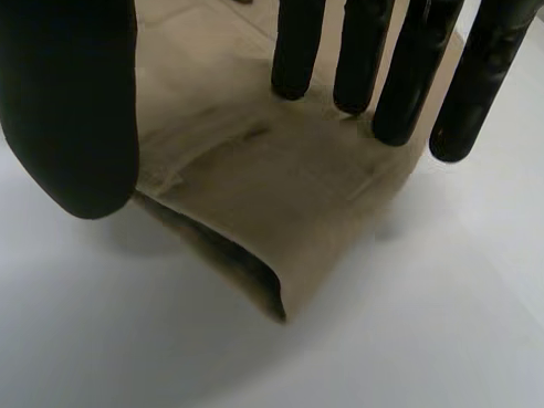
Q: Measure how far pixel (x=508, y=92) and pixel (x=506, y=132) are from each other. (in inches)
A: 2.8 inches
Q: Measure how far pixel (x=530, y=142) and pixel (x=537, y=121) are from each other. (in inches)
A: 1.8 inches
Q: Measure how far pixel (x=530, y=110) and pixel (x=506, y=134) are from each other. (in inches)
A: 2.8 inches
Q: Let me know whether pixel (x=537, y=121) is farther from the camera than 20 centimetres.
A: yes
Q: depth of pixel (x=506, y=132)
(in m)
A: 0.285 metres
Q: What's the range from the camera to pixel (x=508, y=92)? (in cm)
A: 33.6 centimetres
